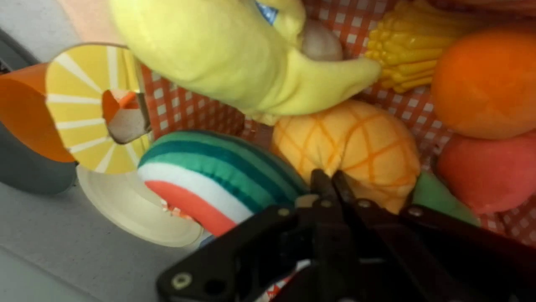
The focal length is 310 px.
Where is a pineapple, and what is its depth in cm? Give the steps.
Position in the image: (368, 143)
Endpoints: (276, 121), (419, 172)
Size in the image = √((419 − 276)² + (172 − 121)²) = 152 px
True size ≈ 8.5 cm
Distance = focal length × true size / size in the image = 310 × 8.5 / 152 = 17.3 cm
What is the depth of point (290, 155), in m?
0.176
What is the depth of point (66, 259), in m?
0.414
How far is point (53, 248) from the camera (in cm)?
41.4
